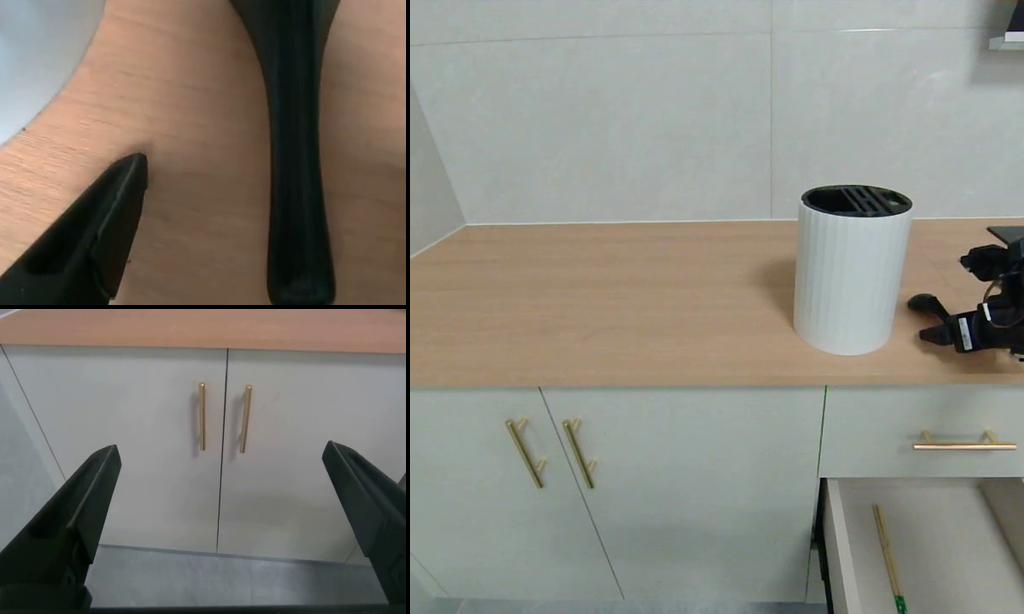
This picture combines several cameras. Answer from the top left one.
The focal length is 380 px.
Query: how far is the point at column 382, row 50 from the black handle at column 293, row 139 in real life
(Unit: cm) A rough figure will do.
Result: The distance separating the black handle at column 293, row 139 and the point at column 382, row 50 is roughly 5 centimetres.
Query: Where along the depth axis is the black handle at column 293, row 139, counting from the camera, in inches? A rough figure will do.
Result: In this image, the depth of the black handle at column 293, row 139 is roughly 5 inches.
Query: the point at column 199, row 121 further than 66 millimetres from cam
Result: Yes.
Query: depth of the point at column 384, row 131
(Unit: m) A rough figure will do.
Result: In camera coordinates, the point at column 384, row 131 has a depth of 0.13 metres.
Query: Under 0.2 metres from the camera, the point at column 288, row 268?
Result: Yes.
